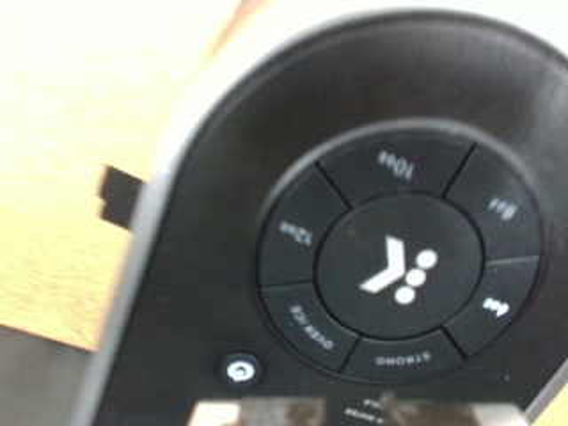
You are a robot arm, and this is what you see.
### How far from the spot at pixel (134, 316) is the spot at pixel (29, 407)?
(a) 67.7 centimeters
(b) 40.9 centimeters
(b) 40.9 centimeters

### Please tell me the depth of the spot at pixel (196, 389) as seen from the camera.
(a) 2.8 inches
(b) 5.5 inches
(b) 5.5 inches

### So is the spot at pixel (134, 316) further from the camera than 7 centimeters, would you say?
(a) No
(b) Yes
(b) Yes

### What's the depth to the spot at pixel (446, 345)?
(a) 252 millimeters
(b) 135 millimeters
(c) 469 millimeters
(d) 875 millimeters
(b) 135 millimeters

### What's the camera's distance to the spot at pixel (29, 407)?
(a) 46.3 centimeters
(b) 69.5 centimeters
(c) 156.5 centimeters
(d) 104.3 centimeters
(a) 46.3 centimeters

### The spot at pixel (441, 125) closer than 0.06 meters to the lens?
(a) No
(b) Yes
(a) No

